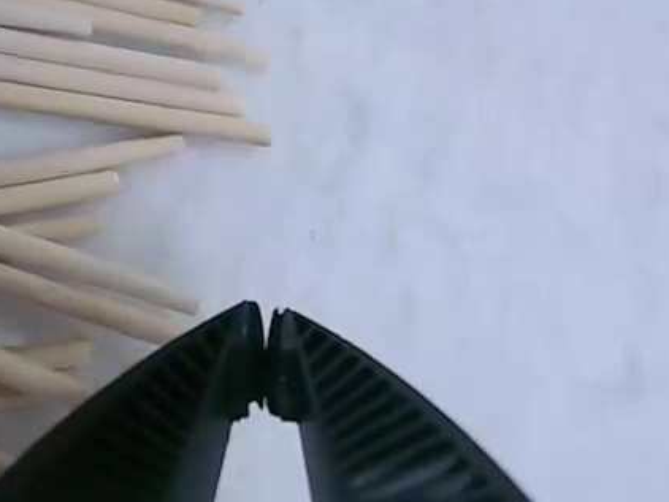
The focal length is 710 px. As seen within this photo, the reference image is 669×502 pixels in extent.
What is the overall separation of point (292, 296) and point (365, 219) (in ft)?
0.087

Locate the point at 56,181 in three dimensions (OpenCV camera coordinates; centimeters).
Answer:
(-5.7, -1.4, 14.6)

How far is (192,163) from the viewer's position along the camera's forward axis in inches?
6.33

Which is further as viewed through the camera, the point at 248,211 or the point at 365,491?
the point at 248,211

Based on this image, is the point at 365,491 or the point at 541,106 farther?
the point at 541,106

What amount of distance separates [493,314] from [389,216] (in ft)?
0.118

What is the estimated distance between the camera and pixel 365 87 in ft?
0.584

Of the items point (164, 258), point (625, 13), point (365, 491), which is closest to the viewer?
point (365, 491)

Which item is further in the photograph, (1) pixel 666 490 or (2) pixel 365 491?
(1) pixel 666 490

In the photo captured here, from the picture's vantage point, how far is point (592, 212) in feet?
0.637

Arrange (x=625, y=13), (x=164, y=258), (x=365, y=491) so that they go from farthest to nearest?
(x=625, y=13)
(x=164, y=258)
(x=365, y=491)

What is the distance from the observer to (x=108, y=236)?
15.1 cm

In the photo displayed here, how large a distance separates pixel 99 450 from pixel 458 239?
0.358 ft

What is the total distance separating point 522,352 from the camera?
0.591 feet

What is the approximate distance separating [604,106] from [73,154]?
142 millimetres

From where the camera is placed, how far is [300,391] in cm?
11.5

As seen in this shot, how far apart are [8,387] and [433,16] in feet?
0.443

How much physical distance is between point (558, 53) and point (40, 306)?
150 mm

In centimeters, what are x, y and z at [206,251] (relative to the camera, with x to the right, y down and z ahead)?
(-2.8, 0.0, 15.8)

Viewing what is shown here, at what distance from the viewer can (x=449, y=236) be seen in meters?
0.179

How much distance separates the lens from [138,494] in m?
0.087

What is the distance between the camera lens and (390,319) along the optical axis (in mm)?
169

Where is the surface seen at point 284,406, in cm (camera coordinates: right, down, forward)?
(-0.8, 2.6, 12.0)
